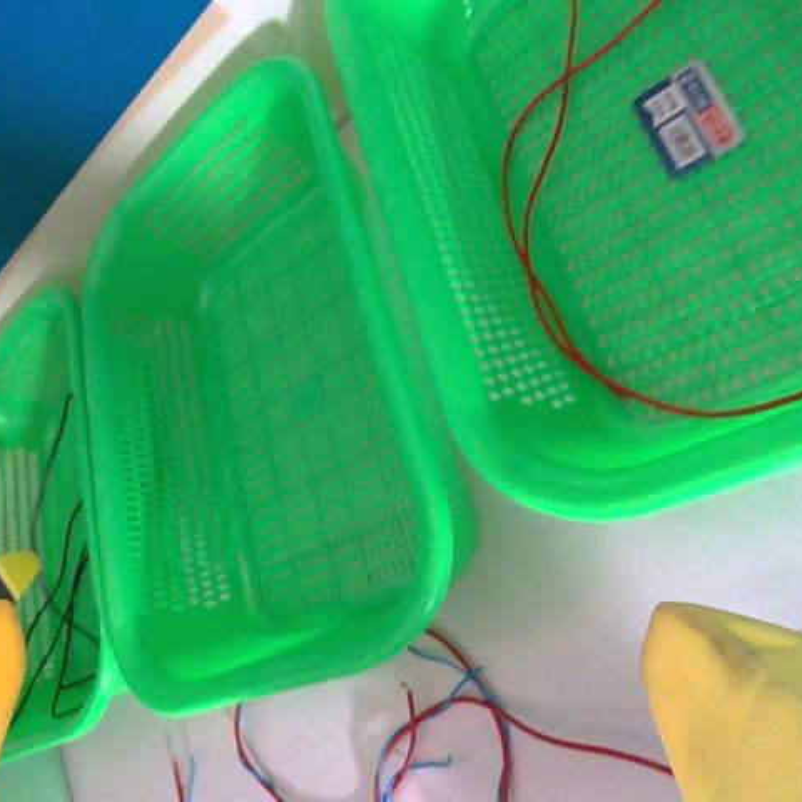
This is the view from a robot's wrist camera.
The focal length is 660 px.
- lateral move to align with the small printed label at pixel column 689, row 121: 6.9 inches right
- in-hand camera vertical offset from the tool axis to the small printed label at pixel column 689, row 121: 2.0 inches up
- the small printed label at pixel column 689, row 121 z-depth: 12.6 inches
